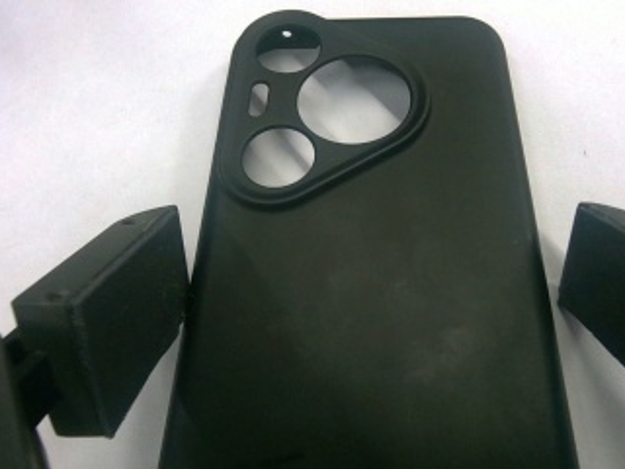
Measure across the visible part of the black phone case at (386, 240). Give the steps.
Real size ≈ 7.4 cm
Edges: (200, 240), (536, 240)
Size in the image = 536 − 200 = 336 px
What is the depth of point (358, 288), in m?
0.089
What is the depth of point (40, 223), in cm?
11.0
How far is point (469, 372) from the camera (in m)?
0.081
